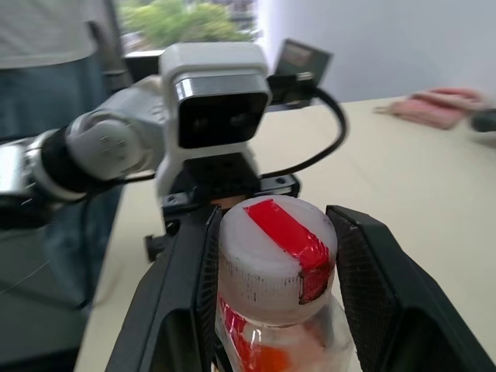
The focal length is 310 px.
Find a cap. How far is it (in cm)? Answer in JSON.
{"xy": [277, 240], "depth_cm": 8.7}
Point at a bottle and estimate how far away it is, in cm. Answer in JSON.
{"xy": [281, 322], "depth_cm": 8.8}
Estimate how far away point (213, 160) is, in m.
0.171
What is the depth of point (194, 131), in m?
0.148
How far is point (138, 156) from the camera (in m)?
0.250
